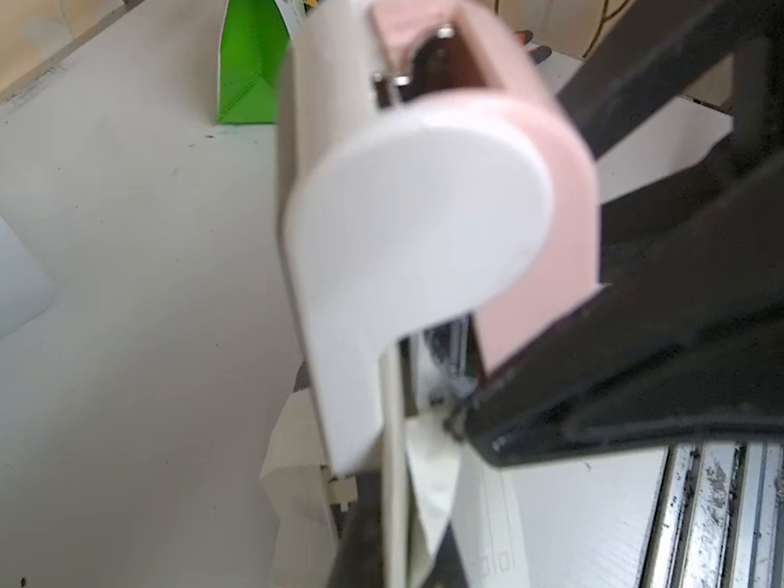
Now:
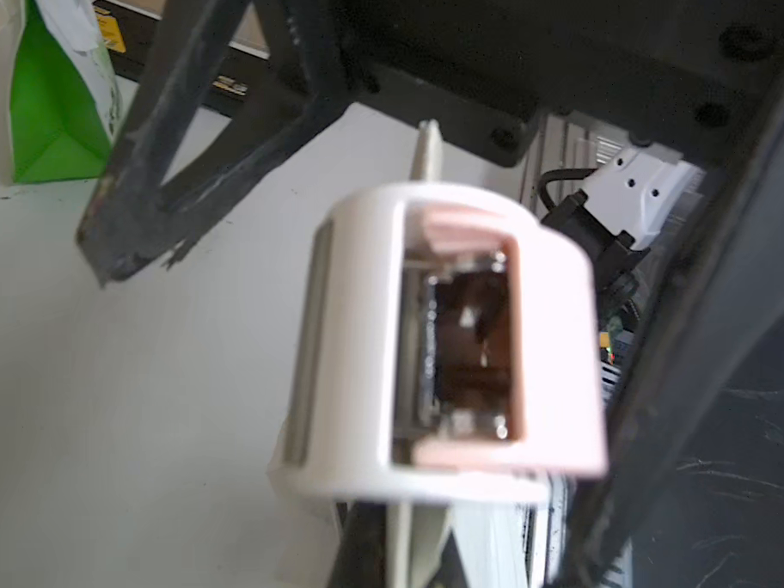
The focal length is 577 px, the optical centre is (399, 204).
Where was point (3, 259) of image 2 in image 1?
[205, 191]
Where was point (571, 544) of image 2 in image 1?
moved
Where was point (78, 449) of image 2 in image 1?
[263, 374]
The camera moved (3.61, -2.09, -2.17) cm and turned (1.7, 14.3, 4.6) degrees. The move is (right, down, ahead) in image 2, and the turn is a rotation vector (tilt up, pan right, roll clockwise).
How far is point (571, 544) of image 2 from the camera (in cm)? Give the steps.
Match in image 1: it moved, so can't triangulate
Depth ≈ 8.4 cm
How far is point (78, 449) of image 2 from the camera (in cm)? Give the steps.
Match in image 1: (263, 374)
Lens distortion: small, but non-square pixels can throw off triangulation
Depth ≈ 42.0 cm
